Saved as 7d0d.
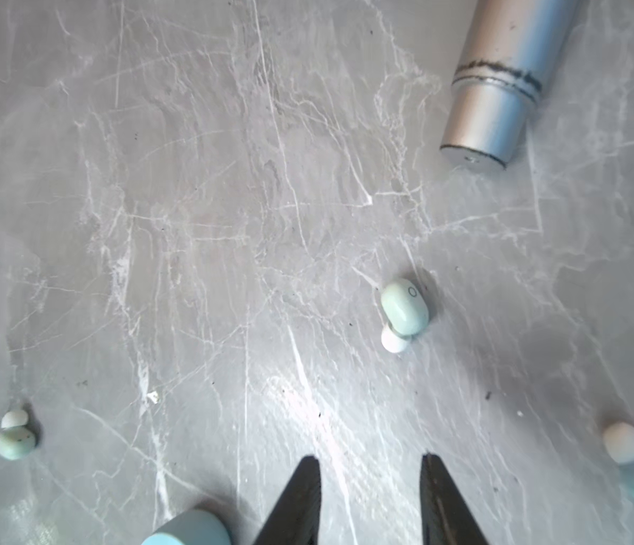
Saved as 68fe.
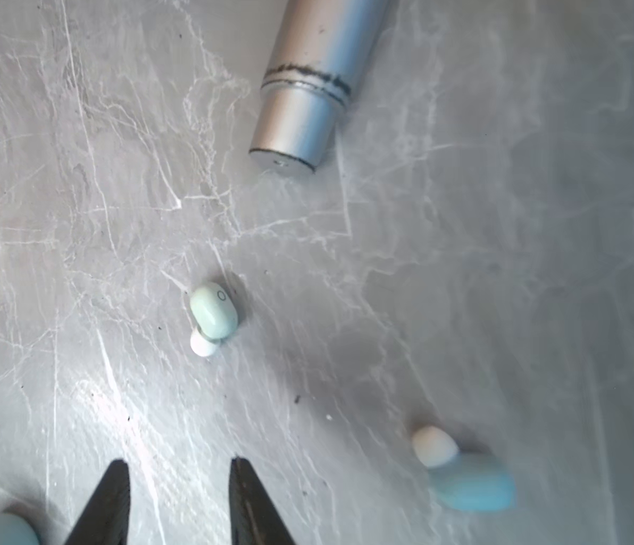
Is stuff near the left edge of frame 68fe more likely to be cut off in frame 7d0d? No
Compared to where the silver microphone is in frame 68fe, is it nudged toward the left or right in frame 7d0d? Right
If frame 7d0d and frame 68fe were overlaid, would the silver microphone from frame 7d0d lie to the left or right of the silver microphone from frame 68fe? Right
